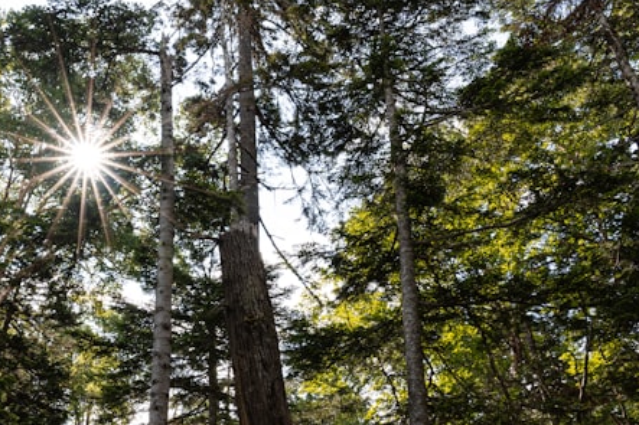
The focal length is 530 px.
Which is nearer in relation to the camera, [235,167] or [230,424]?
[235,167]

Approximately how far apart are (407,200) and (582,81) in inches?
129

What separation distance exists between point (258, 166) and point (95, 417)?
23.5 feet

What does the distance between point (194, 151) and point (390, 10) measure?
4.42 meters

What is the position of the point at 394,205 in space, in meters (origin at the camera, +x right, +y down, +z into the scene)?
(1.28, -0.02, 10.90)

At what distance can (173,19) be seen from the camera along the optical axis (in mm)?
9271

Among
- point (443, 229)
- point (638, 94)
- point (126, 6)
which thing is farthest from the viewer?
point (638, 94)

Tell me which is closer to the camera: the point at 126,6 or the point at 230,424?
the point at 126,6

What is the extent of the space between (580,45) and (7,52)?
47.2 ft

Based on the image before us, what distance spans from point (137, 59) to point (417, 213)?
19.6ft

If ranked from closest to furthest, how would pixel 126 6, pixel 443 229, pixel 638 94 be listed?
pixel 126 6, pixel 443 229, pixel 638 94

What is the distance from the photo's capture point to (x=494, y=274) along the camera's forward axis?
9.96 m

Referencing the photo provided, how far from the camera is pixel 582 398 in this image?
10.1 metres

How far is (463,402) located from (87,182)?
24.5 feet

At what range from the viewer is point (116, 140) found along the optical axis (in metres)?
8.91

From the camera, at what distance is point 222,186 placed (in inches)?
390

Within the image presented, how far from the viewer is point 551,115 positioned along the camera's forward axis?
10.5 meters

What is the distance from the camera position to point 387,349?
10.6 meters

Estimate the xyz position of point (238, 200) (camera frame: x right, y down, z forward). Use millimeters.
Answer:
(-1144, -109, 7125)

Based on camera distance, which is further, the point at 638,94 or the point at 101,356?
the point at 638,94

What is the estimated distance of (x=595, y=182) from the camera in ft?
29.9

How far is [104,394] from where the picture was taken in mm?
10424

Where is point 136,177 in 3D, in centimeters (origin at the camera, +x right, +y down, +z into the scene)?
(-278, -49, 773)
